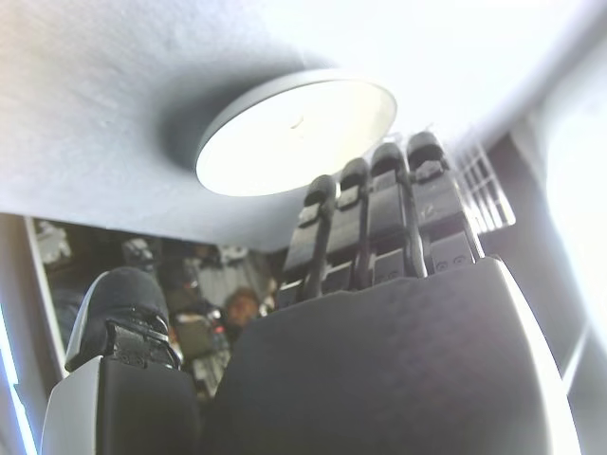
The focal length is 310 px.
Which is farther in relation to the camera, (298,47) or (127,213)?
(127,213)

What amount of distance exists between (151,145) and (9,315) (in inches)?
18.01

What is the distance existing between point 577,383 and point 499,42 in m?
0.682

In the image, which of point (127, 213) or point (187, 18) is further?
point (127, 213)

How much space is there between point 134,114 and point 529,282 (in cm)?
82.1

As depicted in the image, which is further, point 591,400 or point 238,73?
point 591,400

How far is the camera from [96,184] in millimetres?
278

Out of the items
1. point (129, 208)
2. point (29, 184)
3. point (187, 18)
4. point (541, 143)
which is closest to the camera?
point (187, 18)

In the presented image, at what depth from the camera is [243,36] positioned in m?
0.189

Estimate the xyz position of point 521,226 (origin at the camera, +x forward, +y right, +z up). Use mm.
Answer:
(695, 437, 36)

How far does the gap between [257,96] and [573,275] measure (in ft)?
2.267

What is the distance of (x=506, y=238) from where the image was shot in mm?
750

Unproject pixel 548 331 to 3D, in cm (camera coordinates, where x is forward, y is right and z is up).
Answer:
(70.3, 50.7, -20.3)

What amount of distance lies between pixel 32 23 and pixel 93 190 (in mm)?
176

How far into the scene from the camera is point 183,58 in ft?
0.615

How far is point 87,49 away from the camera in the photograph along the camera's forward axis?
0.159 meters

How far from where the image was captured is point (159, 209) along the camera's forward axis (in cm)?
37.6

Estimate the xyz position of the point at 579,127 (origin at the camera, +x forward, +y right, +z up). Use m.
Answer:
(0.455, 0.376, 0.170)

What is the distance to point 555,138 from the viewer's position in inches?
20.01

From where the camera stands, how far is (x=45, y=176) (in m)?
0.241

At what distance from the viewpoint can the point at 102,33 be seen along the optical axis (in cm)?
15.4

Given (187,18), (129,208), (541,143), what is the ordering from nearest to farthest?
(187,18) → (129,208) → (541,143)

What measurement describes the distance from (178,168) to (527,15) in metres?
0.355
